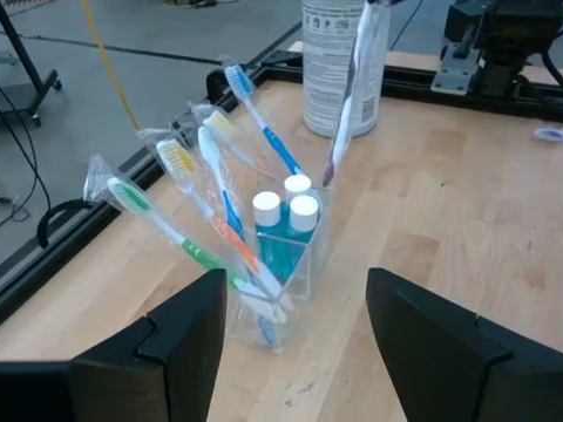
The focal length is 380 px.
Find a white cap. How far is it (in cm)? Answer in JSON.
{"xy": [305, 205], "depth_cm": 30.0}
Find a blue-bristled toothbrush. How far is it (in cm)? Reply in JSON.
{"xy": [208, 147], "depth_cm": 29.8}
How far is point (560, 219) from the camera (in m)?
0.39
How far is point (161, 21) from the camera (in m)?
3.73
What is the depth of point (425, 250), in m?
0.38
